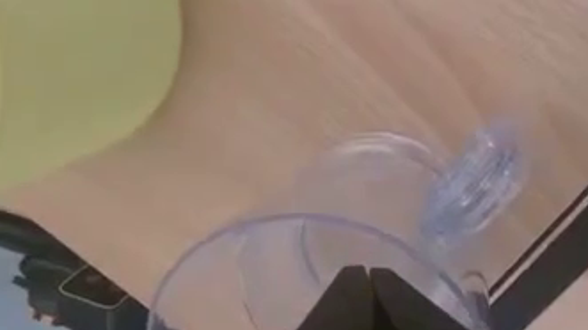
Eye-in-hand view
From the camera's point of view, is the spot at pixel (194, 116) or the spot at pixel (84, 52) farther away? The spot at pixel (194, 116)
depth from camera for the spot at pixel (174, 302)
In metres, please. 0.219 m
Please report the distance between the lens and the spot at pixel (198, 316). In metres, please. 0.219 m
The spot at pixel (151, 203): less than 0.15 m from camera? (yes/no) No
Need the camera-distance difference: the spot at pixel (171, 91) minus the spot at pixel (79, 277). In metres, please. -0.174 m
